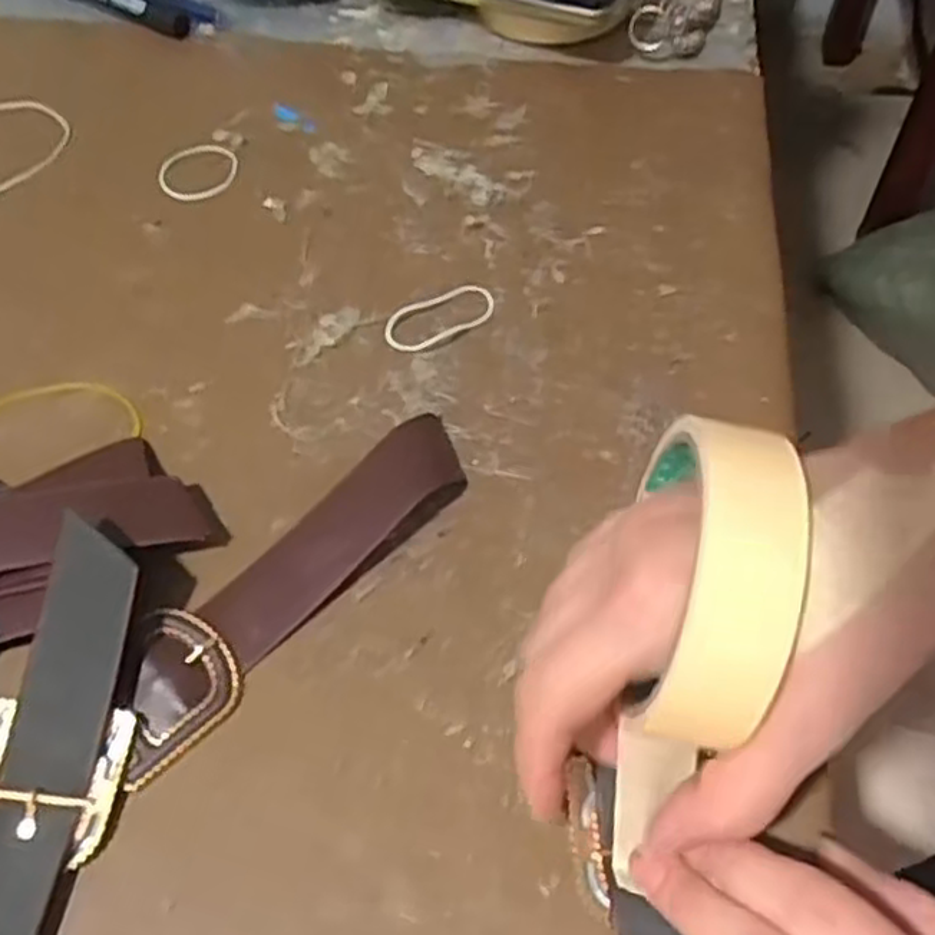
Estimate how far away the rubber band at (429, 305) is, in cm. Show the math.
Opposite edges: (384, 339), (494, 300)
True size ≈ 5.1 cm
Size in the image = √((494 − 384)² + (339 − 300)²) = 117 px
Focal length ≈ 920 px
Distance from the camera = focal length × true size / size in the image = 920 × 5.1 / 117 = 40.1 cm
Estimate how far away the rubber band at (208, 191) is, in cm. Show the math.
Opposite edges: (159, 187), (238, 160)
True size ≈ 4.2 cm
Size in the image = √((238 − 159)² + (187 − 160)²) = 83 px
Distance from the camera = focal length × true size / size in the image = 920 × 4.2 / 83 = 46.6 cm
